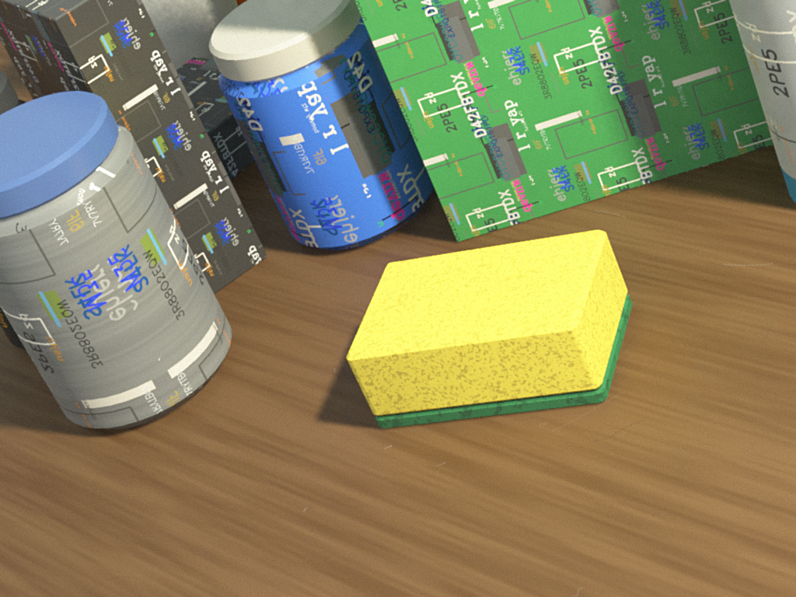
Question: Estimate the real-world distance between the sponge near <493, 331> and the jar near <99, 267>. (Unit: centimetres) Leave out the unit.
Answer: 17.4

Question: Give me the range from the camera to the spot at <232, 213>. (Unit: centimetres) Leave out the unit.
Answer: 89.2

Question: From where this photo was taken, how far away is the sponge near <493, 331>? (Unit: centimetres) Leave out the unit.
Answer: 71.8

